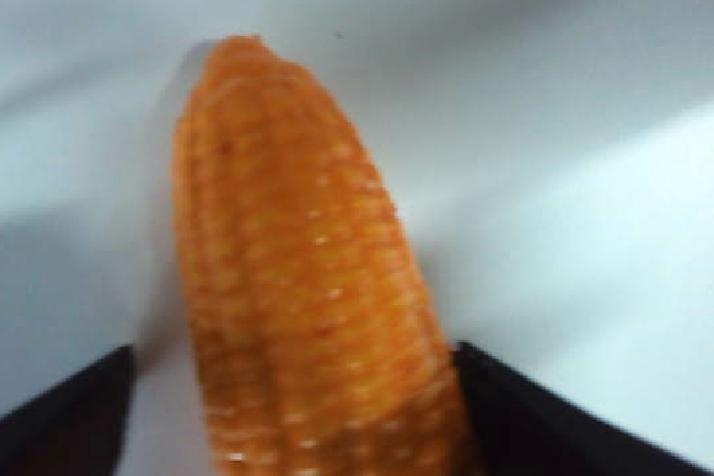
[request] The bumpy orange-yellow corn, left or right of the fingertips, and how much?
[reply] 0.8 cm right
